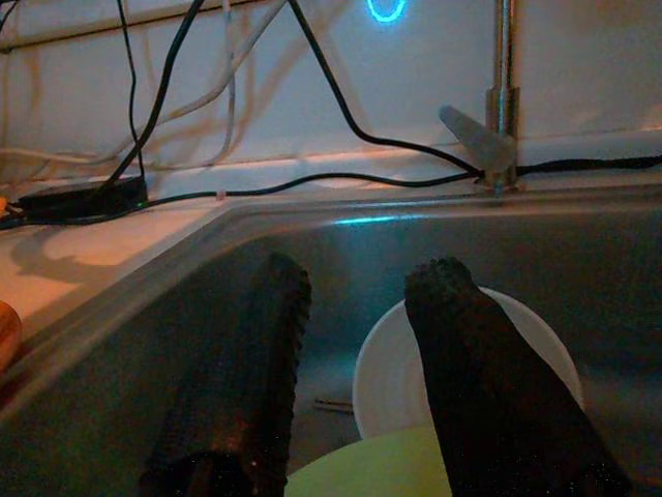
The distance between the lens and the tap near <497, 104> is 35.6 centimetres.
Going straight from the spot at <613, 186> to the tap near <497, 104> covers 11.6 centimetres.
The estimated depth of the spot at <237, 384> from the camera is 6.2 centimetres.
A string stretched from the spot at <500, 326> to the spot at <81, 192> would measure 52.6 centimetres.
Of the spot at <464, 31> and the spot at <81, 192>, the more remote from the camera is the spot at <81, 192>.
